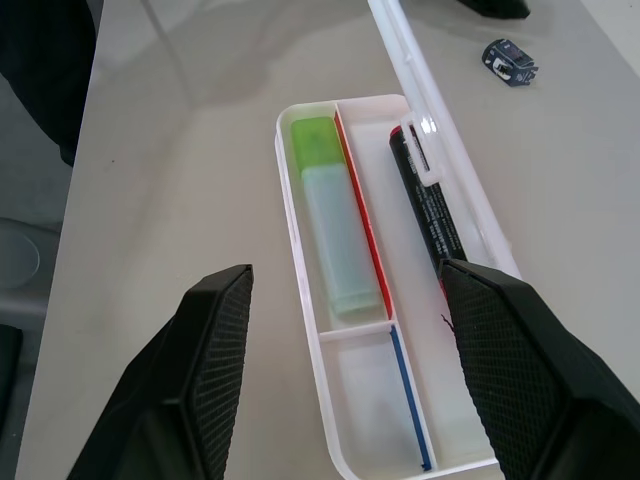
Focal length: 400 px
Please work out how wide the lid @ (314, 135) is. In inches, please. about 1.1 inches
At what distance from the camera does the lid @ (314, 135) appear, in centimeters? about 23.8 centimeters
